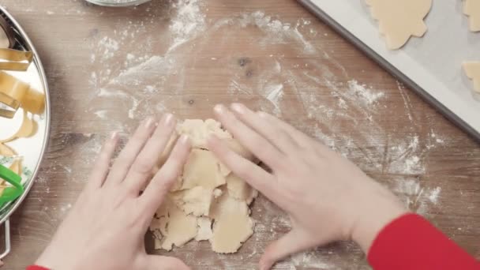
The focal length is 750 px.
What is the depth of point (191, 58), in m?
0.775
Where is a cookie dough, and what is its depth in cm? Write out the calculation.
Pixel: (205, 195)
Edge pixels: (204, 239), (208, 119)
Apparent size = sqrt((208 - 204)^2 + (239 - 119)^2) = 120 px
Actual size ≈ 12.0 cm
Distance = focal length * actual size / apparent size = 750 * 12.0 / 120 = 75.0 cm
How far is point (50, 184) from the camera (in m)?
0.776
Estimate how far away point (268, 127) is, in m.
0.729
